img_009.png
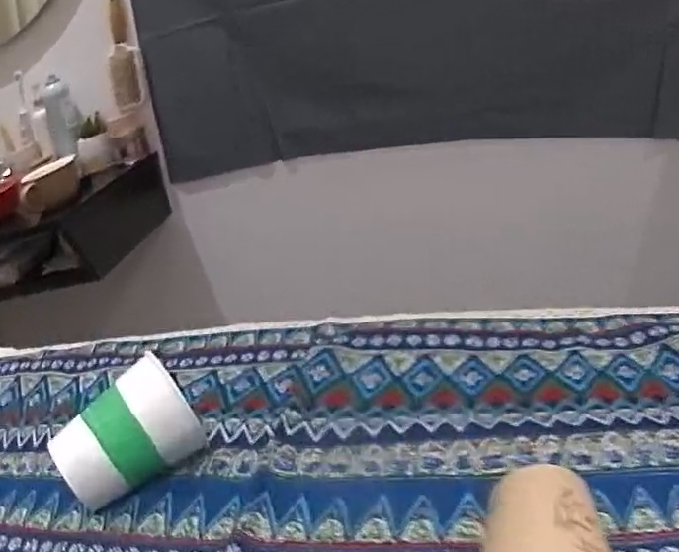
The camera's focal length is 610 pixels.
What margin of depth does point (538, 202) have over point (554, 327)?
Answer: 24.7 inches
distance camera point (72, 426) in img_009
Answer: 13.8 inches
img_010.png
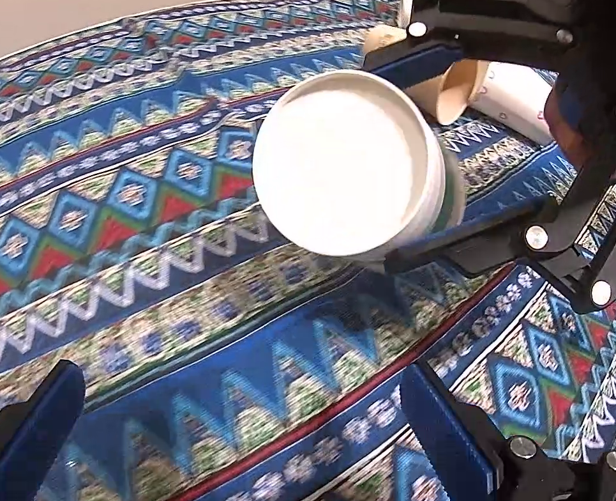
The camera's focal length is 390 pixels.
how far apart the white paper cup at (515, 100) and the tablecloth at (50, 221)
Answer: 14.3 inches
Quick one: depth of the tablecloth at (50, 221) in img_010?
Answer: 7.2 inches
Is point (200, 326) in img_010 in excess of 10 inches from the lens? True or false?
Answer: False
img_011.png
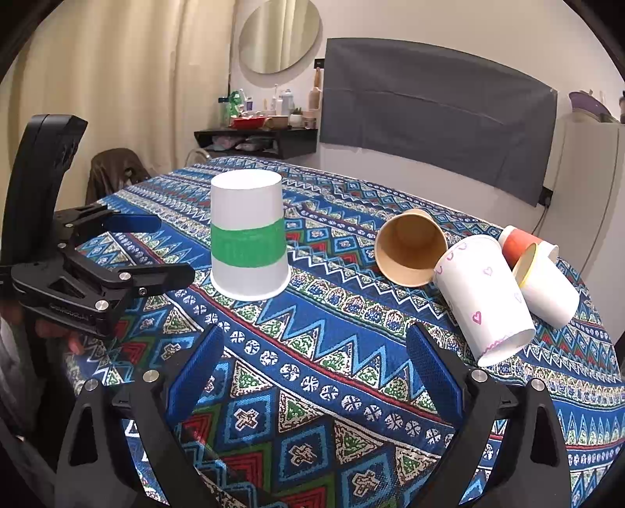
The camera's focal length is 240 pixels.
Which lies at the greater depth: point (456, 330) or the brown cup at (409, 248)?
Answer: The brown cup at (409, 248)
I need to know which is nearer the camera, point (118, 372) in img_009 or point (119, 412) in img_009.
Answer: Point (119, 412) in img_009
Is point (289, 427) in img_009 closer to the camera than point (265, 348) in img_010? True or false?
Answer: False
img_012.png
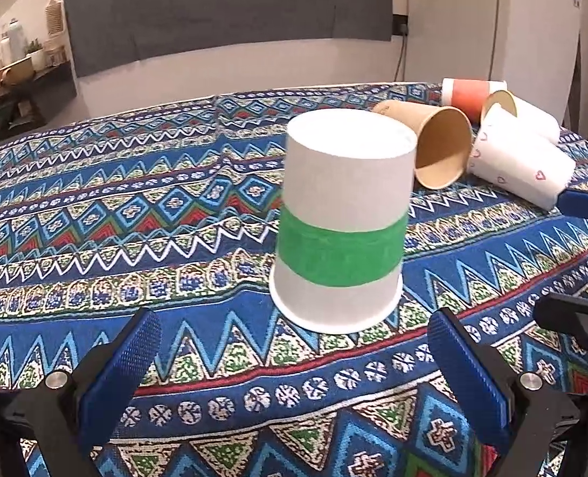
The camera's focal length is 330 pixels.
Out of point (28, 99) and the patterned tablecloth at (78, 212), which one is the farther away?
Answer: Point (28, 99)
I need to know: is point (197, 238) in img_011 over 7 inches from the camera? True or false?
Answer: True
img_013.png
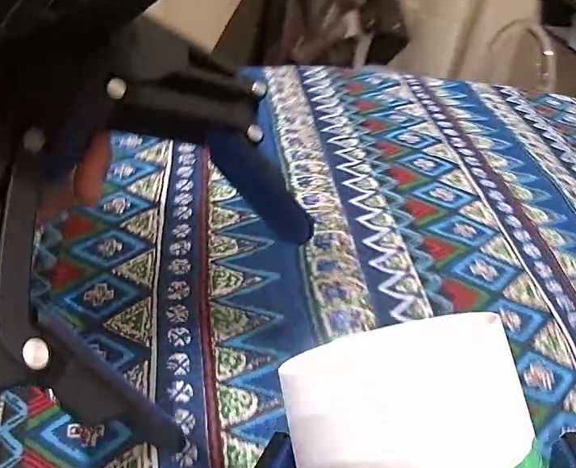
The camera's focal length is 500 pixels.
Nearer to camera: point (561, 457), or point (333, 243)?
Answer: Point (561, 457)
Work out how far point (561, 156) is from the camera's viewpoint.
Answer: 15.3 inches
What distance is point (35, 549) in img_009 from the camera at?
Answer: 13.1 inches
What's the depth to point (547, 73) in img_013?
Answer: 34.4 inches
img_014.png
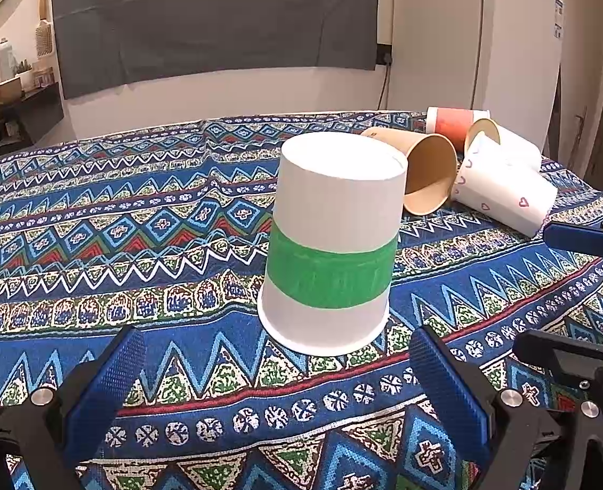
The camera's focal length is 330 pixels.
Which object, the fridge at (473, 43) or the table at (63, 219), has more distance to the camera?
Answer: The fridge
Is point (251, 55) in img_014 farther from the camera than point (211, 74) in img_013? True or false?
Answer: True
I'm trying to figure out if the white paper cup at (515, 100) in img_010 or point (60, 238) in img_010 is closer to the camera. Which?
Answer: Point (60, 238) in img_010
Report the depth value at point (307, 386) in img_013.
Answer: 3.9 inches
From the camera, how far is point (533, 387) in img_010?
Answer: 6.9 inches
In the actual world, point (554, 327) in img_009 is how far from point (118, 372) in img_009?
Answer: 14.6 inches
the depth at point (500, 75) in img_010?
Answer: 11.2 inches
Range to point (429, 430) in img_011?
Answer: 4.1 inches
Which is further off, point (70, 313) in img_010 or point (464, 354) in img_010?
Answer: Point (464, 354) in img_010
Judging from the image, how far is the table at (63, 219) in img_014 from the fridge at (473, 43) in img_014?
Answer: 42.0 inches
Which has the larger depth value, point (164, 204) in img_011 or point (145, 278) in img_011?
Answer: Point (164, 204) in img_011
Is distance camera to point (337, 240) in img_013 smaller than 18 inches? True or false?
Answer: True
